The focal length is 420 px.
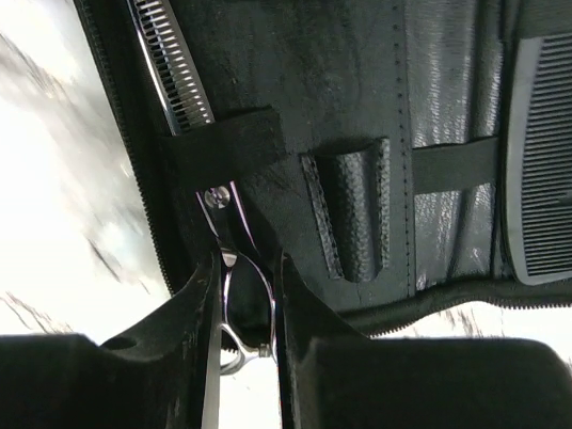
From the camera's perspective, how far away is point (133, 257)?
0.154 m

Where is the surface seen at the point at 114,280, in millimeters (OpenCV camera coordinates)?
(-65, 25, 157)

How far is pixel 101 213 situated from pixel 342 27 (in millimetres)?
101

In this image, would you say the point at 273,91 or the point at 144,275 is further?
the point at 144,275

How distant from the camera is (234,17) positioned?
119 millimetres

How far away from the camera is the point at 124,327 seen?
6.56 inches

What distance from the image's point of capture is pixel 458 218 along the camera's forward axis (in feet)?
0.532

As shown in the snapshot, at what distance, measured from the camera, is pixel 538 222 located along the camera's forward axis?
6.34 inches

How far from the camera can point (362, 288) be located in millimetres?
170

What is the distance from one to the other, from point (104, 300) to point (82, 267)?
0.016 metres

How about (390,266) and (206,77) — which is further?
(390,266)

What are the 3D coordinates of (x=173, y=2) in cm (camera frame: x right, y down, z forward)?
(-3.2, -6.0, 11.5)

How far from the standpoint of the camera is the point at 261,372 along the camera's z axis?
0.190 metres

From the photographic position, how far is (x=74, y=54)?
0.401ft

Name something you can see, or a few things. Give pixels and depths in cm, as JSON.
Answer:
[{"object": "open black zip pouch", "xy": [351, 77], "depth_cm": 13.1}]

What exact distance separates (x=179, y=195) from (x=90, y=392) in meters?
0.104

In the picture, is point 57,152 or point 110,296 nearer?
point 57,152

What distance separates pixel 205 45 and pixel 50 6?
4.6cm
